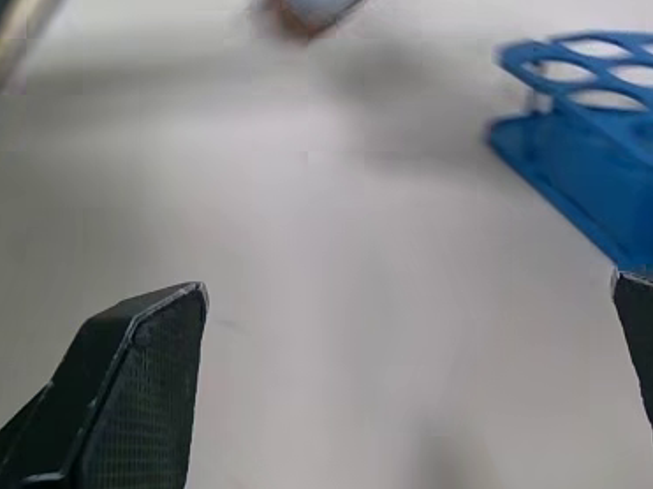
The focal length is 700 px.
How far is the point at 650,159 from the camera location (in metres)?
0.229

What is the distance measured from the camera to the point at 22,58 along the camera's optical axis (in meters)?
0.420

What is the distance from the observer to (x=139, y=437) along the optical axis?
0.243 feet

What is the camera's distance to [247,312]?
23.0cm

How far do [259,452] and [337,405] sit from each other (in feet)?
0.088

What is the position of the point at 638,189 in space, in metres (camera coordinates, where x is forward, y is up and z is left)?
(0.231, 0.019, -0.106)

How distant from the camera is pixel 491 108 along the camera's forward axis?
353mm

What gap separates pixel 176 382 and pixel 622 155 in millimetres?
200

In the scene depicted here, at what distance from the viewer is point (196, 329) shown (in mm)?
98

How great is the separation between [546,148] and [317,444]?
0.161m

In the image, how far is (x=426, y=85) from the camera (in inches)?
14.71

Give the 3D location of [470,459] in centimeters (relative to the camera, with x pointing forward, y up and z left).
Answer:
(18.0, -5.8, -3.9)

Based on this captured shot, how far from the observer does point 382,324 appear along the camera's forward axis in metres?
0.225

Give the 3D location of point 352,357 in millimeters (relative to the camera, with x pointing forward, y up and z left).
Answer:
(212, -35, -8)

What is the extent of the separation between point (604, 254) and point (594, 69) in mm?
87

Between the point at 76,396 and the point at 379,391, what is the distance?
0.142 metres

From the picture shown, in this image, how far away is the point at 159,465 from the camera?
79mm
